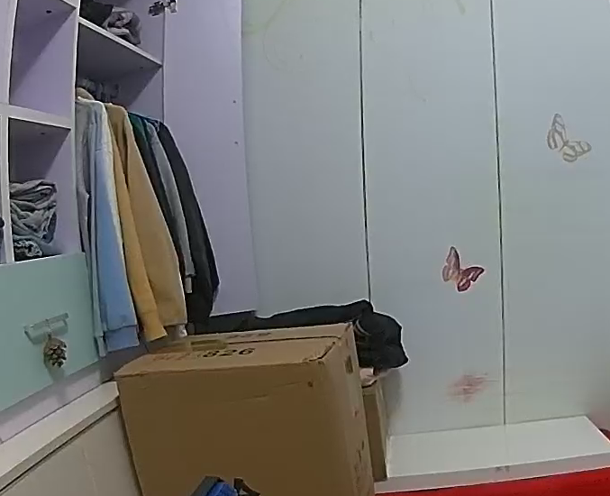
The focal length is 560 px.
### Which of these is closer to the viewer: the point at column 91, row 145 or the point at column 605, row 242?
The point at column 91, row 145.

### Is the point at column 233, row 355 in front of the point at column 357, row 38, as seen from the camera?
Yes.

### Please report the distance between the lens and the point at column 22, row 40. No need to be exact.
About 1.2 m.

